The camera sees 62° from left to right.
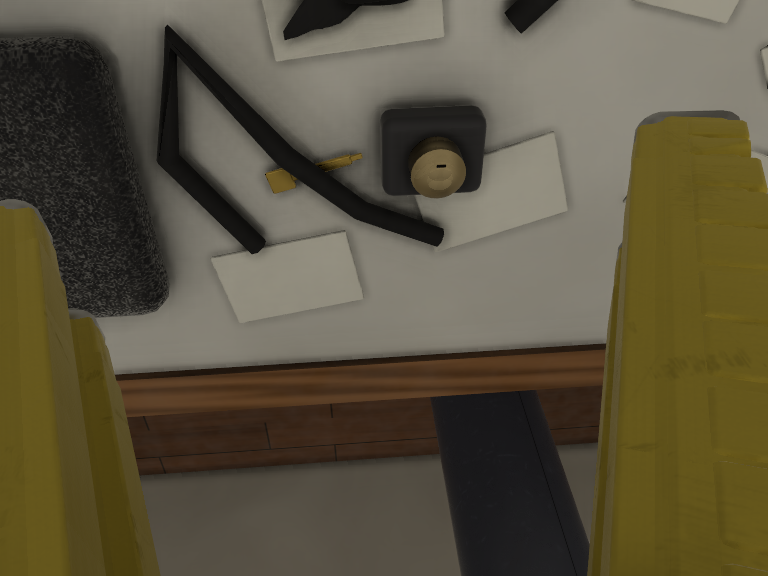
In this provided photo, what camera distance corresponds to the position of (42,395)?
8.7 centimetres

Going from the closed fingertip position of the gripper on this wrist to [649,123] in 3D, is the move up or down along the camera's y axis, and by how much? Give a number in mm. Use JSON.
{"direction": "up", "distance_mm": 22}

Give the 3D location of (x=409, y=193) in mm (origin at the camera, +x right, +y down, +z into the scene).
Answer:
(18, -66, 446)

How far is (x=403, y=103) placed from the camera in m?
0.441

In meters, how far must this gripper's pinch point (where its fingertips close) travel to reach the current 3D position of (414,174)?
0.276

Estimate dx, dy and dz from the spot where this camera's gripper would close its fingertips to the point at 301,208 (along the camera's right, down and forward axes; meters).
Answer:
(-0.054, -0.049, 0.342)

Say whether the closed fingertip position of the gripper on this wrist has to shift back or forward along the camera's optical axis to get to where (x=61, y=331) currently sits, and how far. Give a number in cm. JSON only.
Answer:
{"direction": "back", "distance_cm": 3.8}

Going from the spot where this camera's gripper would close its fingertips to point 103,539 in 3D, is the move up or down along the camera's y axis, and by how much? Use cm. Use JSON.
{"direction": "down", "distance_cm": 5.1}

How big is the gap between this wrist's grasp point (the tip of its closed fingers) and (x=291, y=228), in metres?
0.360

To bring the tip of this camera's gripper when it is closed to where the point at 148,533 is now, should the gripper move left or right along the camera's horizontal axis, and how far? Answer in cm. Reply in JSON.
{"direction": "left", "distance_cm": 3.3}

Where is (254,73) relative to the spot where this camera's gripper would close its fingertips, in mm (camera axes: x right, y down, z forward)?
(-76, -129, 274)

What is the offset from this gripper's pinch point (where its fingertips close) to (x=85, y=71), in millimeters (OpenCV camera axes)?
(-166, -115, 229)

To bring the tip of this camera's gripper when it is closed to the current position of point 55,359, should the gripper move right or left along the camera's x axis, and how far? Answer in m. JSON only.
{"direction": "left", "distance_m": 0.041}

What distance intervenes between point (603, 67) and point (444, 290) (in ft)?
0.700

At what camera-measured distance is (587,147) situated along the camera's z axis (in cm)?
47.4

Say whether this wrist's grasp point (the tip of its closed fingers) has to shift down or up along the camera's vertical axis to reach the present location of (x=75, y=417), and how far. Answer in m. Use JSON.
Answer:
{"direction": "down", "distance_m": 0.030}

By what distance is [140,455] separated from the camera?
1822 millimetres

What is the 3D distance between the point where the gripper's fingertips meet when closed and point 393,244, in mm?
371

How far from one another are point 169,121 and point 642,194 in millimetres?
368

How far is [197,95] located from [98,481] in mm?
361
